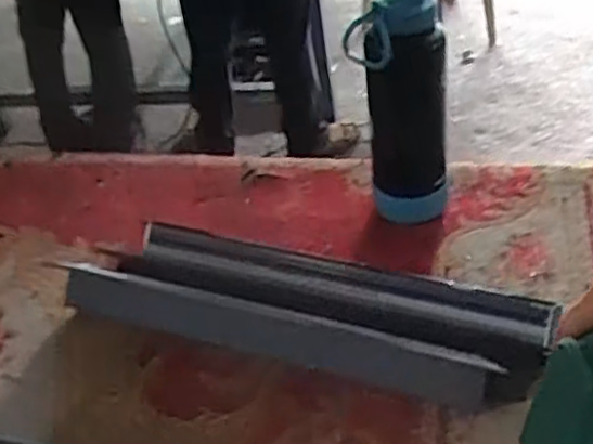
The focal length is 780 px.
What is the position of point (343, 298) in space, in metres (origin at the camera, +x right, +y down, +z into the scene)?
(0.049, 0.080, 0.815)

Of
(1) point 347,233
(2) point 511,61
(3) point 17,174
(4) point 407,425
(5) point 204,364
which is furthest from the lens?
(2) point 511,61

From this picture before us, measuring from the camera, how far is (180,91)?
256.3cm

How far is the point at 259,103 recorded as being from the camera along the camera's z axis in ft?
8.214

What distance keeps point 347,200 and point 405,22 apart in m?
0.298

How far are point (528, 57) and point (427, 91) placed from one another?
184.3 cm

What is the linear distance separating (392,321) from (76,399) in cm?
33.6

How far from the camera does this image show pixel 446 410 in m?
0.741

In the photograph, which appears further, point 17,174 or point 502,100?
point 502,100

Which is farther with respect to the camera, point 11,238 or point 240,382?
point 11,238

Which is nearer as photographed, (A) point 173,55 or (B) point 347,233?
(B) point 347,233

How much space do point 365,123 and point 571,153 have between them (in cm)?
64.1

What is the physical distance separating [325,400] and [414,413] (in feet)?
0.285

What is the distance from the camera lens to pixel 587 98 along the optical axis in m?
2.416

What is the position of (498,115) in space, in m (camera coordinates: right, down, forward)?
(0.634, -0.336, 2.442)

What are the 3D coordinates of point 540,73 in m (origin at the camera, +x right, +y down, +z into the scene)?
(0.792, -0.484, 2.516)

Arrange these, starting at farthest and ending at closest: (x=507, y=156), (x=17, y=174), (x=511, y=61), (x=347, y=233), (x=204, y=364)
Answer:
(x=511, y=61)
(x=507, y=156)
(x=17, y=174)
(x=347, y=233)
(x=204, y=364)

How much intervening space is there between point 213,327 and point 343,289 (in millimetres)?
142

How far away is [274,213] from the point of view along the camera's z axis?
98.4cm

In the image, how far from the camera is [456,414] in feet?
2.428

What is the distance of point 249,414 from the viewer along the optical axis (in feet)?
2.559

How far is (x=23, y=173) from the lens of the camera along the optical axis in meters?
1.106

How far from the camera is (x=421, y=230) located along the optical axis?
96.0 cm
